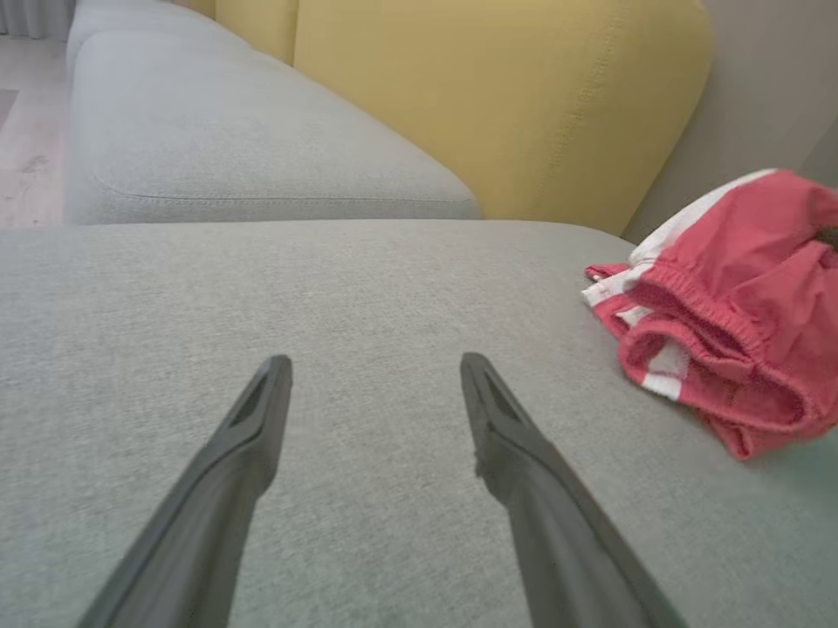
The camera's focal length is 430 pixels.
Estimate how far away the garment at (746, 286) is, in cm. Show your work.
Physical span ≈ 15.1 cm
Opposite edges: (693, 202), (833, 425)
Apparent span = √((833 − 693)² + (425 − 202)²) = 263 px
Depth = focal length × physical span / apparent span = 430 × 15.1 / 263 = 24.7 cm
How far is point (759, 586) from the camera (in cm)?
17.8
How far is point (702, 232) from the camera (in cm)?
25.3
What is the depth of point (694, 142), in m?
0.727
